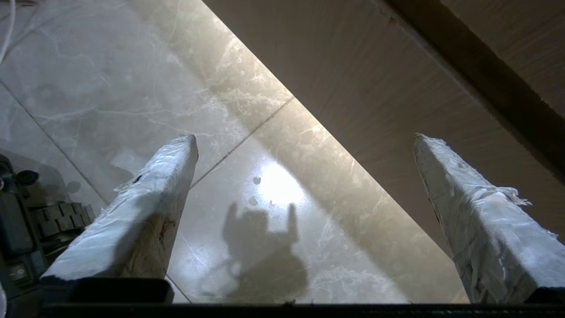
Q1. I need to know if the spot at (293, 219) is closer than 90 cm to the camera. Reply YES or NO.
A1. YES

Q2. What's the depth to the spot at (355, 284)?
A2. Its depth is about 58.6 cm.

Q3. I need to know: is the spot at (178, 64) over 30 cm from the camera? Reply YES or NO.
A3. YES

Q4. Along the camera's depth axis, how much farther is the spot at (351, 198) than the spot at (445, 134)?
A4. It's 38.9 cm deeper.

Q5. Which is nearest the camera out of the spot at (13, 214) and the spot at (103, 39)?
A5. the spot at (13, 214)

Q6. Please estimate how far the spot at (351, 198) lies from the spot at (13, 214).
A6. 56.6 cm

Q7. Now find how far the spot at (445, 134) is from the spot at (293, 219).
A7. That's roughly 41.6 cm.

